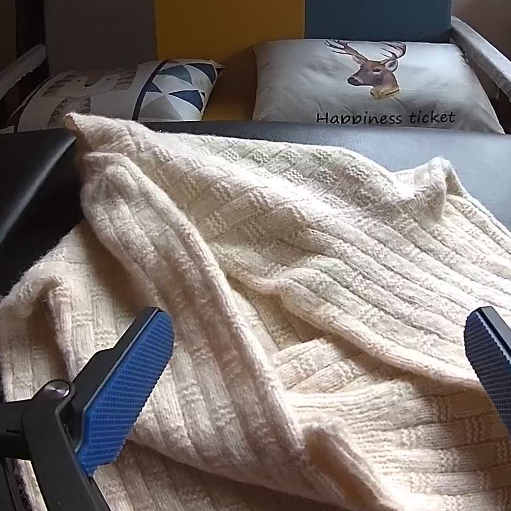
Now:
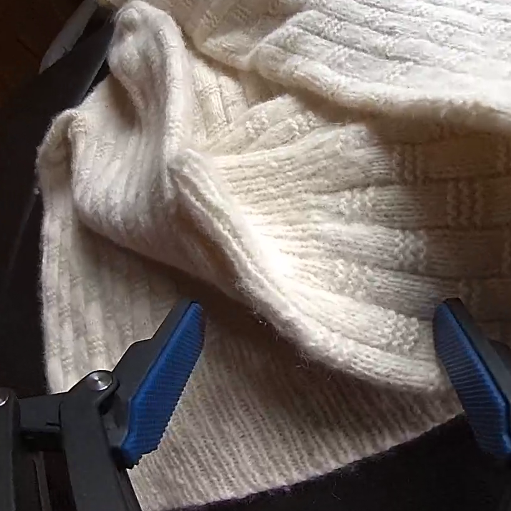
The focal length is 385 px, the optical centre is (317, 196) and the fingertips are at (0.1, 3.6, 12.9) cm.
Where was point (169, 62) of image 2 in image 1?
[219, 287]
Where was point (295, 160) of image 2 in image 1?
[361, 406]
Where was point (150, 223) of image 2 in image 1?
[251, 457]
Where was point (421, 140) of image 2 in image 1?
[447, 393]
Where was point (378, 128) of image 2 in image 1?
[419, 385]
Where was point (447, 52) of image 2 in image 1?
[459, 330]
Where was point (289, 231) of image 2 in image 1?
[369, 457]
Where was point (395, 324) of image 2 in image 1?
[450, 502]
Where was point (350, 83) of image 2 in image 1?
[390, 346]
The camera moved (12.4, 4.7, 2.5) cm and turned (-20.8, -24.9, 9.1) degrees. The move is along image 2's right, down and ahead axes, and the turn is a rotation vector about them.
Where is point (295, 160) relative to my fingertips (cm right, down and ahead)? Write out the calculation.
In image 1: (361, 406)
Lens distortion: noticeable, but triangulation still works here
With the camera's turn undone = (361, 406) rotated by (20.8, 24.9, -9.1) degrees = (560, 244)
Parallax in x = 560 − 295 = 265 px
Pixels from centre = 560 − 317 = 243 px
Depth = (focal length × move right − pixels from centre × move ahead) / parallax = (385 × 12.4 − 243 × 2.5) / 265 = (4774 − 607.5) / 265 = 4166.5 / 265 = 15.7 cm
Right of the camera = (x − centre x) × depth / focal length = (295 − 317) × 15.7 / 385 = -0.9 cm
Down from the camera = (y − centre y) × depth / focal length = (160 − 196) × 15.7 / 385 = -1.5 cm
From the fingertips = (right, down, depth) − fingertips = (-0.9, -1.5, 15.7) − (0.1, 3.6, 12.9) = (-1.0, -5.1, 2.8) cm
Between the fingers? no
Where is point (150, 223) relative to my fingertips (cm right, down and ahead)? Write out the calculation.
In image 1: (251, 457)
Lens distortion: noticeable, but triangulation still works here
With the camera's turn undone = (251, 457) rotated by (20.8, 24.9, -9.1) degrees = (447, 286)
Parallax in x = 447 − 150 = 297 px
Pixels from centre = 447 − 317 = 130 px
Depth = (focal length × move right − pixels from centre × move ahead) / parallax = (385 × 12.4 − 130 × 2.5) / 297 = (4774 − 325) / 297 = 4449 / 297 = 15.0 cm
Right of the camera ≈ -7.0 cm
Down from the camera ≈ 1.1 cm
From the fingertips = (right, down, depth) − fingertips = (-7.0, 1.1, 15.0) − (0.1, 3.6, 12.9) = (-7.1, -2.5, 2.1) cm
Between the fingers? no
